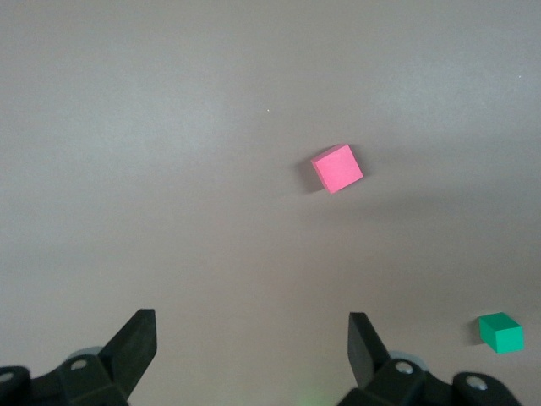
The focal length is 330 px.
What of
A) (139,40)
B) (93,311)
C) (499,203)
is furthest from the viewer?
(93,311)

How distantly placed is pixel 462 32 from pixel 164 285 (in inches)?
27.17

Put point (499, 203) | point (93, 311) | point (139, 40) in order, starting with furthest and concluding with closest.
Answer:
point (93, 311) → point (499, 203) → point (139, 40)

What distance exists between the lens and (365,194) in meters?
0.594

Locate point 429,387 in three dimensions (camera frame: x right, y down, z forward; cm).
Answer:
(4.9, 5.6, 10.1)

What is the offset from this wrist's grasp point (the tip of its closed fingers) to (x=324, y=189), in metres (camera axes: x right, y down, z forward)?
(0.102, -0.094, 0.427)

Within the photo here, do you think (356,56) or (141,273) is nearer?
(356,56)

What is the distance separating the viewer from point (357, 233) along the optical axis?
0.609 m

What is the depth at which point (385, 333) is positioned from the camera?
650 millimetres

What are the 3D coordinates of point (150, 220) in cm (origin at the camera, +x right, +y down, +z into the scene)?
(-22.7, 2.5, 60.2)

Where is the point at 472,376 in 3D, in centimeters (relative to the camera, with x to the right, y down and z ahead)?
(6.0, 5.2, 9.9)

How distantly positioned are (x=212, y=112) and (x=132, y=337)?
1.608ft

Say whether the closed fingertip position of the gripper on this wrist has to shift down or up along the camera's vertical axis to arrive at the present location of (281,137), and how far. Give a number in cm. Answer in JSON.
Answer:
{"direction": "up", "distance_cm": 18.3}

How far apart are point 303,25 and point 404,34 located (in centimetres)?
16.8

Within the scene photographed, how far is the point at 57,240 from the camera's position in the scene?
0.610 metres

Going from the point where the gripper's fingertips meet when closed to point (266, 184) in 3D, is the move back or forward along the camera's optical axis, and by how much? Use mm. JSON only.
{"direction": "forward", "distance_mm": 425}

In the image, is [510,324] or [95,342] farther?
[95,342]

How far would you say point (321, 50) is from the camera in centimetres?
54.4

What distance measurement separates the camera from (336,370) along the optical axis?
66.7 centimetres

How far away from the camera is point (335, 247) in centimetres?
61.4

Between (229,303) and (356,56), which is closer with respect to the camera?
(356,56)

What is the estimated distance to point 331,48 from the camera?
0.544 meters

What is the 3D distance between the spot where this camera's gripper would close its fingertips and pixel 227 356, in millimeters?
557

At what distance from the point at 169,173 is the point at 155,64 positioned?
7.26 inches

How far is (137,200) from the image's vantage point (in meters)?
0.595

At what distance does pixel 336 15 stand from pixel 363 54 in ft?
0.250

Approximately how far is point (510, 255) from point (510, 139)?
0.220 m
